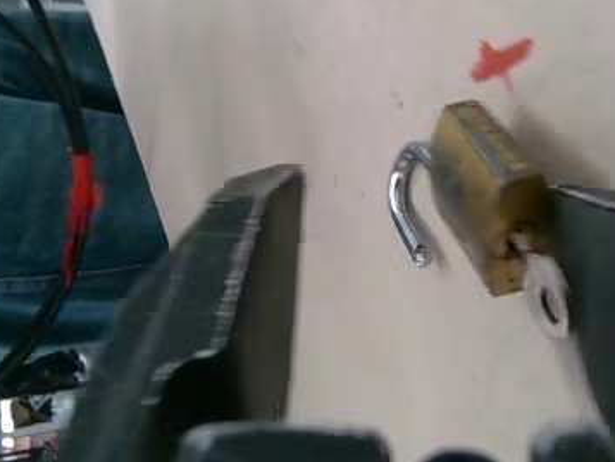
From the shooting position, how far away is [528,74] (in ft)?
0.35

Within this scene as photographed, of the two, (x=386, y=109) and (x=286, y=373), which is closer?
(x=286, y=373)

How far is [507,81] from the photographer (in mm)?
113

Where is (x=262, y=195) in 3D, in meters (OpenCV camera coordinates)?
(-0.005, -0.005, 0.087)

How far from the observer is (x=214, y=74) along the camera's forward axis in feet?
0.88

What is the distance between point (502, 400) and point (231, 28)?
0.17 metres

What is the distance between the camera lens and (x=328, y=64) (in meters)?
0.18

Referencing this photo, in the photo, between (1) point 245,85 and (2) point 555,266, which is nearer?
(2) point 555,266

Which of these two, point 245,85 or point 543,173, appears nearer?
point 543,173

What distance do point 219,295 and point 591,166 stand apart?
0.06 m

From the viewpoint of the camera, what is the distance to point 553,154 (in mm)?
104

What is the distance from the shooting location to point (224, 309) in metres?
0.07

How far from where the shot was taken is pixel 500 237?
0.10 metres

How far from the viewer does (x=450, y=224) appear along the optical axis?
0.12 metres

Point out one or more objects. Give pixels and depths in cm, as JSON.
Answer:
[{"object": "small silvery key", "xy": [545, 304], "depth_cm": 10.0}, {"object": "thin silver shackle", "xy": [400, 199], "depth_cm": 14.0}]

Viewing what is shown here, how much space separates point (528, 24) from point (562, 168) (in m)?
0.03

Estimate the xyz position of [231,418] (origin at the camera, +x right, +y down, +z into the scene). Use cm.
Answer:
(-0.7, 1.7, 6.6)
